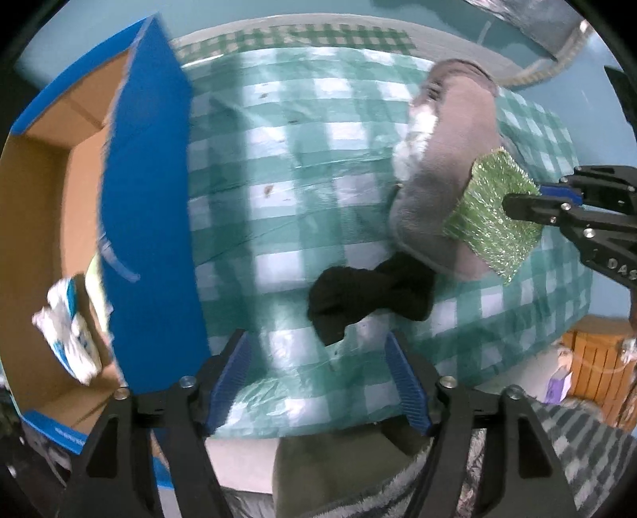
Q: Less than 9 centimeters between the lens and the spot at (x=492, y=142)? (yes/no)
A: no
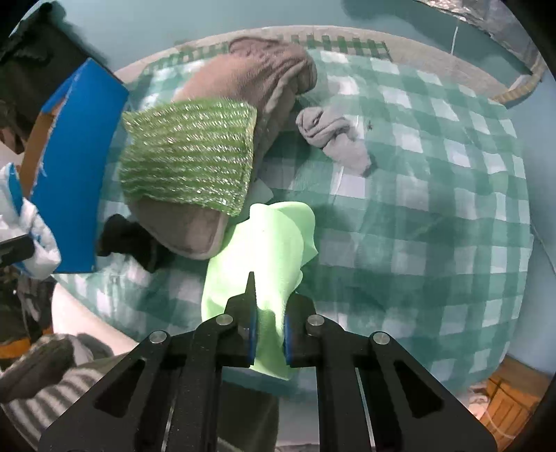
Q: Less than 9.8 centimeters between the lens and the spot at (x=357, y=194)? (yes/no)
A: no
